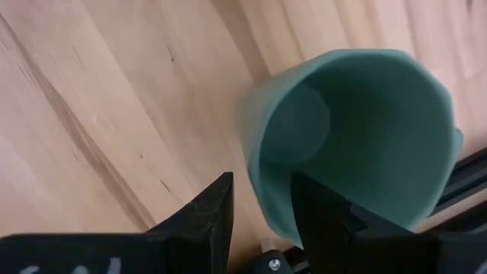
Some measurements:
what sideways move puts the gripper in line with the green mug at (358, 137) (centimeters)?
Roughly 6.5 cm right for the green mug at (358, 137).
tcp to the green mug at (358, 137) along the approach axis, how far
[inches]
2.1 in or so.
